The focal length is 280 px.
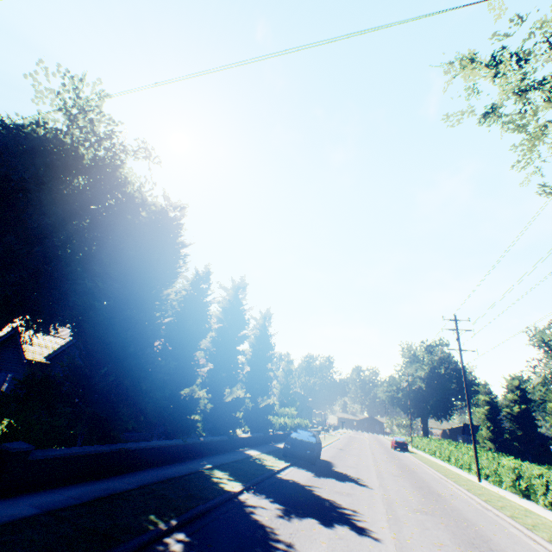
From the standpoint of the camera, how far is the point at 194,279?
1502 cm

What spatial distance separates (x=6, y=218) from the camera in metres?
9.78

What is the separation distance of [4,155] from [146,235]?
4582 mm

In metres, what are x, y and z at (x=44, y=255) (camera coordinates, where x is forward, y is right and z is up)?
(10.64, -8.93, 0.78)

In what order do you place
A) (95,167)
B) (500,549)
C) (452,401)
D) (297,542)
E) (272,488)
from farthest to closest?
1. (452,401)
2. (95,167)
3. (272,488)
4. (500,549)
5. (297,542)

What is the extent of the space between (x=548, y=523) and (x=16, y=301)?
72.0 ft

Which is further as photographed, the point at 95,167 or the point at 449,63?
the point at 449,63

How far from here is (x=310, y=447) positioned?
52.2ft

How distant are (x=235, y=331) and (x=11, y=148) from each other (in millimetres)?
13055

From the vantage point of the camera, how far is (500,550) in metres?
7.29

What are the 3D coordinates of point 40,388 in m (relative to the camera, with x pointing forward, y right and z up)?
(8.51, -7.24, -3.47)

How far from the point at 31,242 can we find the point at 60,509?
892 centimetres

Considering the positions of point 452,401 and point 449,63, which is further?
point 452,401

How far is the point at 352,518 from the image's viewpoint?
26.0 feet

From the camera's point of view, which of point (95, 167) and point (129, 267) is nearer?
point (129, 267)

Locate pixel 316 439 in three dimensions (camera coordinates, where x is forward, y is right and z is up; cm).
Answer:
(1708, 248, -1011)

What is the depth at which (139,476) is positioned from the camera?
27.6ft

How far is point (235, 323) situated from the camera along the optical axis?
18.8 m

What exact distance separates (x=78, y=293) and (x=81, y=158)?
6.67 meters

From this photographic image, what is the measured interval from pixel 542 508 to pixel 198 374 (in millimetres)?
17556

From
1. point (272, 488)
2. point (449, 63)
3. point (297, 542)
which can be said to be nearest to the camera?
point (297, 542)

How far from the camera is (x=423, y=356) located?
68250 mm

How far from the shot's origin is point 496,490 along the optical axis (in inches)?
643
